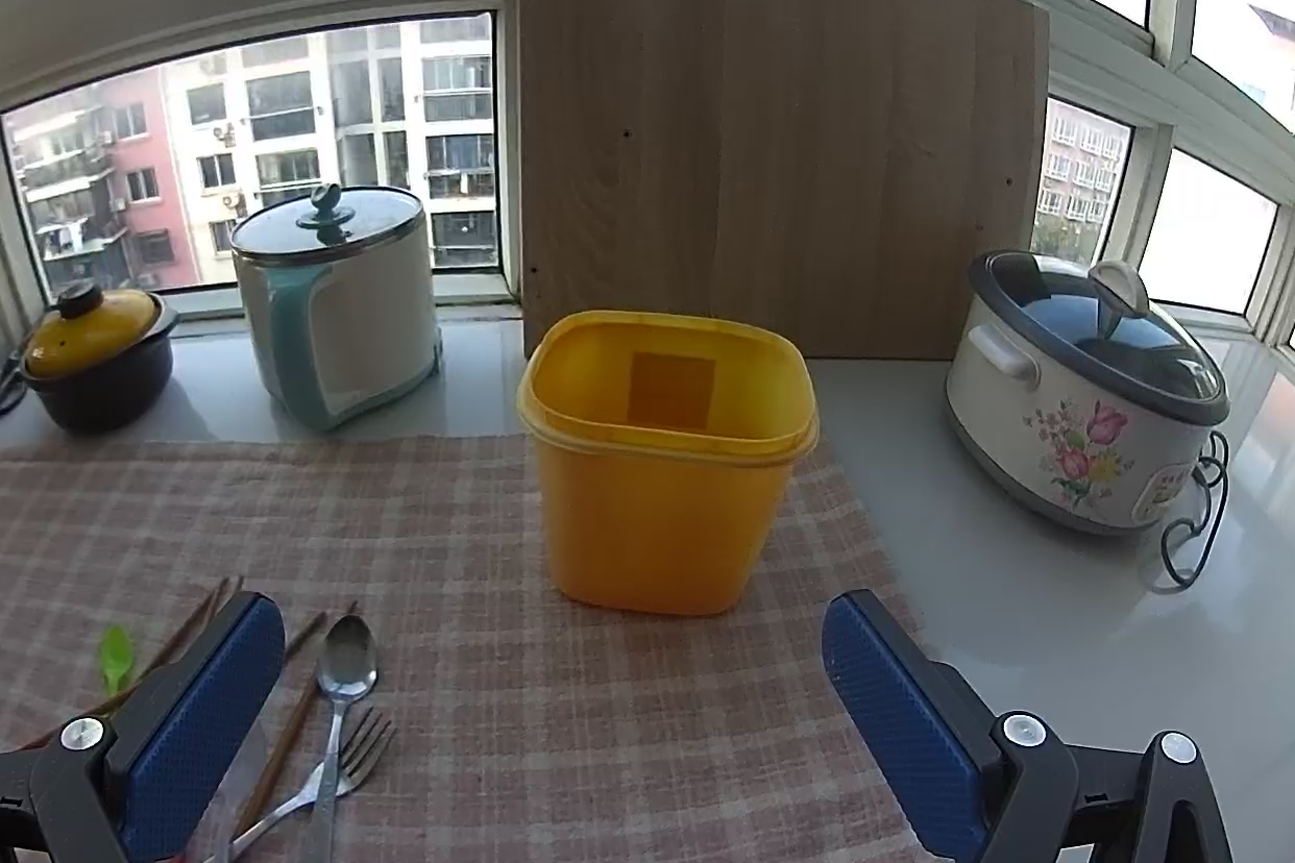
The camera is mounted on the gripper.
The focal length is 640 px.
Q1. Width across the yellow plastic tub near <621, 395>, please. Round it.
A1. approx. 5 inches

Q2. Determine the length of the yellow plastic tub near <621, 395>. Round it.
A2. approx. 7 inches

Q3. Report the depth value at the yellow plastic tub near <621, 395>. Round it.
A3. approx. 15 inches

Q4. The small yellow-lidded pot near <100, 358> and the metal spoon near <349, 649>: which of them is farther from the lens?
A4. the small yellow-lidded pot

